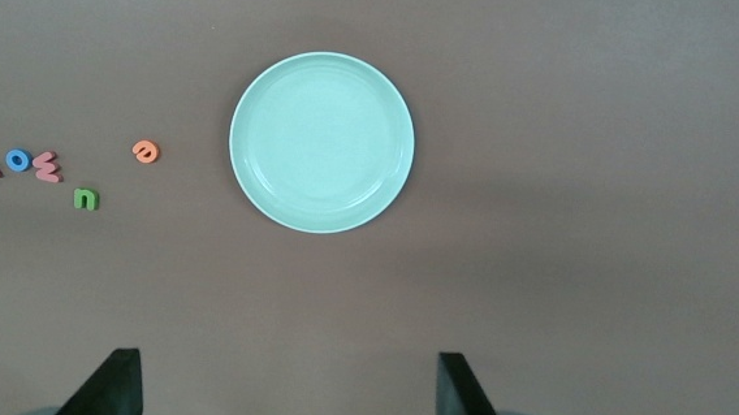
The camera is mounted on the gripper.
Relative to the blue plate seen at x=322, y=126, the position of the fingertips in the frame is lower.
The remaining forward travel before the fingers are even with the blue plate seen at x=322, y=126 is 15.9 inches.
